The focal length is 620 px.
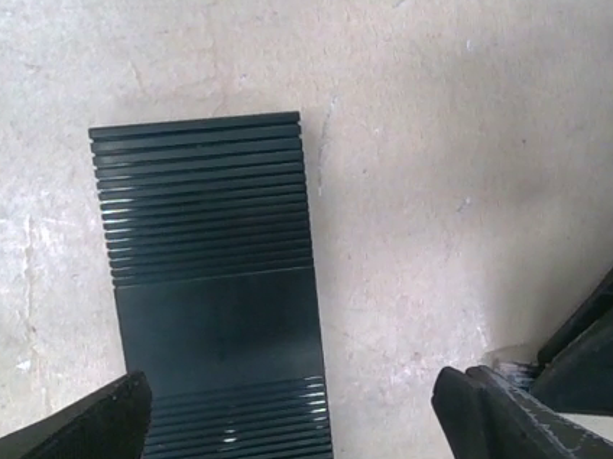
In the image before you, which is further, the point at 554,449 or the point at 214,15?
the point at 214,15

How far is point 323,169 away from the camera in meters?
0.23

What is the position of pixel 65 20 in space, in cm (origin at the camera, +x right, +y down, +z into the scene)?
(-8.0, -6.9, 21.7)

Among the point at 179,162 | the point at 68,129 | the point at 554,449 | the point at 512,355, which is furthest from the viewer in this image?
the point at 512,355

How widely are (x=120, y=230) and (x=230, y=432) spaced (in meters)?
0.08

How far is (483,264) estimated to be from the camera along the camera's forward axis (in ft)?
0.79

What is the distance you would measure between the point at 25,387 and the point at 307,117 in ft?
0.46

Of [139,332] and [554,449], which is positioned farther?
[139,332]

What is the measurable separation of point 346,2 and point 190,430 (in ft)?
0.52

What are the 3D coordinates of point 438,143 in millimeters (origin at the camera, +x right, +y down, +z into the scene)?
(50, -32, 233)

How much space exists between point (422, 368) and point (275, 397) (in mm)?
65

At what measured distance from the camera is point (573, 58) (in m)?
0.23

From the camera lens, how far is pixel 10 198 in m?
0.22

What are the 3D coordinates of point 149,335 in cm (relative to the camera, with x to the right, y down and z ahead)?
(-5.1, 3.5, 20.3)

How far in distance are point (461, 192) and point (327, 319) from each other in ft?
0.23

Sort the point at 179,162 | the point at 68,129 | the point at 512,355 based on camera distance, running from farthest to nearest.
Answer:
the point at 512,355 → the point at 68,129 → the point at 179,162

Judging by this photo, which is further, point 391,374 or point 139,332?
point 391,374

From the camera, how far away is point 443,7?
22.8cm

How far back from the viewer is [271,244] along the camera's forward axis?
0.20m

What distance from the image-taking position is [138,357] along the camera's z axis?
0.20 m

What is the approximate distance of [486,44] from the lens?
231 mm

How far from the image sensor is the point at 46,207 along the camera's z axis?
222mm

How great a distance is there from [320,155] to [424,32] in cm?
5.8
